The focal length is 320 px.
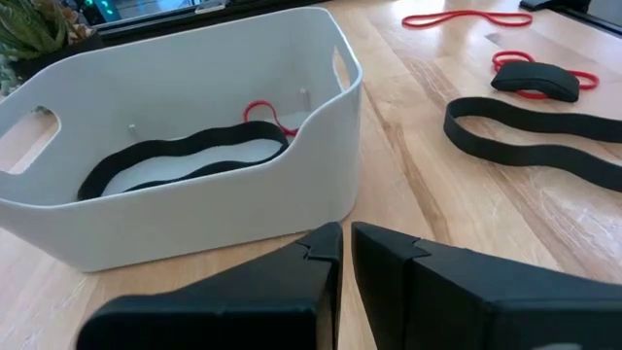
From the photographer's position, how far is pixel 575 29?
0.301 meters

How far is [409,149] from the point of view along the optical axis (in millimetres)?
215

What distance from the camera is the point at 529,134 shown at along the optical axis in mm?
206

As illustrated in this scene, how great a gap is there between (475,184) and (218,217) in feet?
0.478

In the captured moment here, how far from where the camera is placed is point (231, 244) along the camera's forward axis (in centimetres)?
17.6

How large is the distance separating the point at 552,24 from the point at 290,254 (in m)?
0.392

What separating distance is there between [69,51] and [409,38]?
37.9cm

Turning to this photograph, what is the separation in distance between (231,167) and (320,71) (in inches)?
3.72

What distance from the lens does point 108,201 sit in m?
0.136

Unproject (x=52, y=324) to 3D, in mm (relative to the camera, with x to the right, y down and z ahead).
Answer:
(-135, 75, 161)

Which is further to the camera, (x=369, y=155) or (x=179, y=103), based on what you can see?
(x=179, y=103)

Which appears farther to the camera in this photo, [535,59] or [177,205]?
[535,59]

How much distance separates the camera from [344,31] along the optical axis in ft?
1.313

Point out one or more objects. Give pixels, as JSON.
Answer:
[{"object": "black rubber band", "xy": [186, 157]}]

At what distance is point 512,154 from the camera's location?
18.6cm

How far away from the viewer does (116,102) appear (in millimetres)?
240

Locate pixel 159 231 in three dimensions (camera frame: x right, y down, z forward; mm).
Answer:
(-77, 26, 157)

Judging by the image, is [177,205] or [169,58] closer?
[177,205]
